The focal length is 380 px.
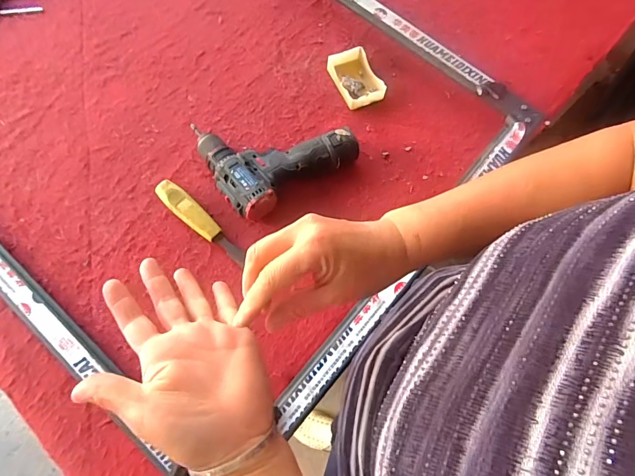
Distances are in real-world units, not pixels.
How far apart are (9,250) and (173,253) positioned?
22.2 cm

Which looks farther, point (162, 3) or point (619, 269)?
point (162, 3)

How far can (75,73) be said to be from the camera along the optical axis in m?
0.633

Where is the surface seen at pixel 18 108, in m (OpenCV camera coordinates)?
(-0.475, -0.206, 0.602)

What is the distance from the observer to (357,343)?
47.3cm

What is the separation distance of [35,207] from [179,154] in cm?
21.3

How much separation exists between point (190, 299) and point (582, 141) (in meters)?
0.351

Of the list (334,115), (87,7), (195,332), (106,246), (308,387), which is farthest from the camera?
(87,7)

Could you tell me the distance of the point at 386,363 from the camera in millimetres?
334

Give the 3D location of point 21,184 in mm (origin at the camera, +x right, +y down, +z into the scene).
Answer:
(-435, -79, 557)

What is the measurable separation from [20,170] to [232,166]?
1.080 feet

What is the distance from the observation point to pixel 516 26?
0.706 metres

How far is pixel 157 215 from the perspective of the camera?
1.790 feet

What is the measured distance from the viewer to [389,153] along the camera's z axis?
1.964 feet

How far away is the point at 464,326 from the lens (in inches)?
7.39

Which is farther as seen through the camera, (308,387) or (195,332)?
(308,387)

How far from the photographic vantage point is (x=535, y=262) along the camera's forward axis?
18.8 centimetres

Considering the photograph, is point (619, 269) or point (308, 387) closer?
point (619, 269)

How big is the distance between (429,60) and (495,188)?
1.329ft

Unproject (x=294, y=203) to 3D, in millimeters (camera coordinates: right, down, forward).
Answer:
(-33, -50, 546)

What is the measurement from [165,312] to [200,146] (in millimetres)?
319

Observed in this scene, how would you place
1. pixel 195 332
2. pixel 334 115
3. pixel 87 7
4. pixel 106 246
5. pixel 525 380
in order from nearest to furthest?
pixel 525 380
pixel 195 332
pixel 106 246
pixel 334 115
pixel 87 7

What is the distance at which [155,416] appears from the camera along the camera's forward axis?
237mm
